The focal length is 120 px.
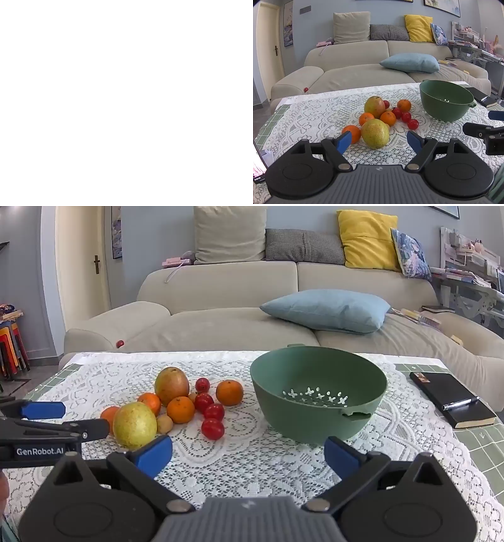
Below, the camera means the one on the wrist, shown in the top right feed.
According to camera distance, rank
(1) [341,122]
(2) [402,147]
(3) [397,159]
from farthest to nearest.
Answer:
(1) [341,122] > (2) [402,147] > (3) [397,159]

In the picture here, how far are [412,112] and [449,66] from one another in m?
0.996

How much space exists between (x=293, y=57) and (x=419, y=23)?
256.1cm

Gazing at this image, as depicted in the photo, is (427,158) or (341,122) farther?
(341,122)

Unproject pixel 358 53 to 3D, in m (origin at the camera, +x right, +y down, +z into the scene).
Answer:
(-0.227, -0.555, 1.179)

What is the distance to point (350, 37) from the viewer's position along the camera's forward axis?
115.9cm

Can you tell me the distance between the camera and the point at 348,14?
3.373 feet

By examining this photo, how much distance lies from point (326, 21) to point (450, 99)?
5.089ft

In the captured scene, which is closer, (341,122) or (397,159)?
(397,159)

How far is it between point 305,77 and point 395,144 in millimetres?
863

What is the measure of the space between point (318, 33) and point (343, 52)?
0.493 metres

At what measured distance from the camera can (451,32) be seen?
1381 millimetres

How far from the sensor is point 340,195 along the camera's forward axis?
3.7 centimetres

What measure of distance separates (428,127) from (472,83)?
2.862ft

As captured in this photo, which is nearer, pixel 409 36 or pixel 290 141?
pixel 290 141

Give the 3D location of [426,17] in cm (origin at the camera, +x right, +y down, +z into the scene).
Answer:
(64.6, -119.6, 117.5)

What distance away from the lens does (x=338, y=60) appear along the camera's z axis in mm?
1158

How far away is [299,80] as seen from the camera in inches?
28.00

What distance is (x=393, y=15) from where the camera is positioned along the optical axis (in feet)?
3.924

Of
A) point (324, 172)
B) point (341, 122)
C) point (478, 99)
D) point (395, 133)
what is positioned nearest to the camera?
point (324, 172)

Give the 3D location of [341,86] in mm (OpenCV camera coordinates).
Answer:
(-213, -107, 644)

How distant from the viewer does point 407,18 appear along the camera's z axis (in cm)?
119.2

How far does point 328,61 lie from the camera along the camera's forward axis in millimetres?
1140
